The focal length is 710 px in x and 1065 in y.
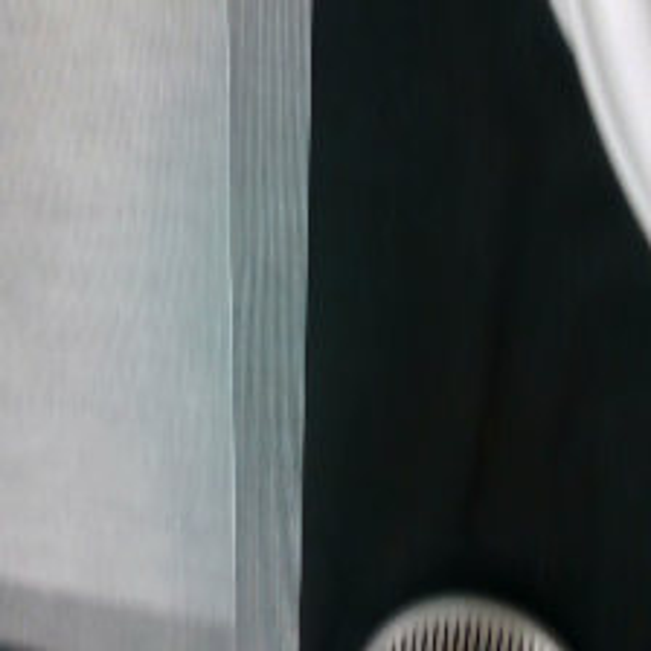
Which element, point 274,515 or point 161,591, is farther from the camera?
point 161,591

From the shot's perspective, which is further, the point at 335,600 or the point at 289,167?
the point at 335,600

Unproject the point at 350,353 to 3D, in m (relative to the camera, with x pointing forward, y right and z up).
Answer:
(0.386, 0.008, -0.010)

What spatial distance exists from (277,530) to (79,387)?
13.0cm

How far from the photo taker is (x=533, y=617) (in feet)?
1.301

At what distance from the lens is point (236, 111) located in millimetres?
360

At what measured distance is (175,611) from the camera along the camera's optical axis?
0.464 m

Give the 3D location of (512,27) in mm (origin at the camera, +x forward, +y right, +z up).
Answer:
(325, 80, 90)

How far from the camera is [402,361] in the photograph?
1.252 feet

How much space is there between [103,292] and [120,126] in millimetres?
67

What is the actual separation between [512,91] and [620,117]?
47 millimetres

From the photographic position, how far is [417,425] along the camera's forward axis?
0.391 metres

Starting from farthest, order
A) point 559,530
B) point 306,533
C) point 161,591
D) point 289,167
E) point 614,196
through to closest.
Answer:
point 161,591, point 306,533, point 559,530, point 289,167, point 614,196

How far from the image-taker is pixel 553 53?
12.79 inches

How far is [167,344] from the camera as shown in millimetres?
407

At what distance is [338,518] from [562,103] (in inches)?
7.76

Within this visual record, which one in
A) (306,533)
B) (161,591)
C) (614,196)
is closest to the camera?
(614,196)

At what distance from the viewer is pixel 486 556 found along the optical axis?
1.335 feet

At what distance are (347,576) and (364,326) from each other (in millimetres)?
112

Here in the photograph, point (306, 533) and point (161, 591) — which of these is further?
point (161, 591)

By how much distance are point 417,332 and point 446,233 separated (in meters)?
0.040

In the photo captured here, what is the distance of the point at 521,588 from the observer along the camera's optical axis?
409 mm

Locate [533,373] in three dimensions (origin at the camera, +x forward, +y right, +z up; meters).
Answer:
(0.370, 0.102, -0.016)
